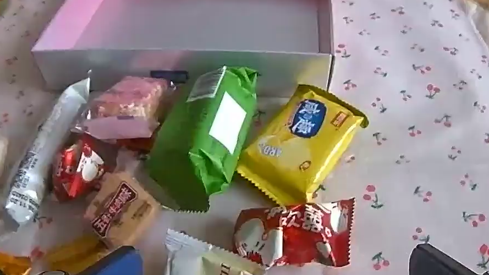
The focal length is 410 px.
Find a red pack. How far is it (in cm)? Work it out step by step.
Location: (296, 235)
Edge pixels: (234, 232), (351, 232)
Size in the image = 351 - 234 = 117 px
Actual size ≈ 6.7 cm
Distance = focal length · actual size / size in the image = 410 · 6.7 / 117 = 23.5 cm
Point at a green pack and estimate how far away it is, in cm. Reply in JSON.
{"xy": [201, 138], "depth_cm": 23.3}
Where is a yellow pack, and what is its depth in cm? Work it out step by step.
Location: (305, 140)
Edge pixels: (270, 121), (333, 167)
Size in the image = √((333 - 270)² + (167 - 121)²) = 78 px
Actual size ≈ 5.2 cm
Distance = focal length · actual size / size in the image = 410 · 5.2 / 78 = 27.3 cm
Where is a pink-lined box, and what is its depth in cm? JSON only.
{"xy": [194, 9], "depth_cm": 39.9}
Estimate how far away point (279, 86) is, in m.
0.313
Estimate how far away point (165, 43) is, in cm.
36.4
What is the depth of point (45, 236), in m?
0.245
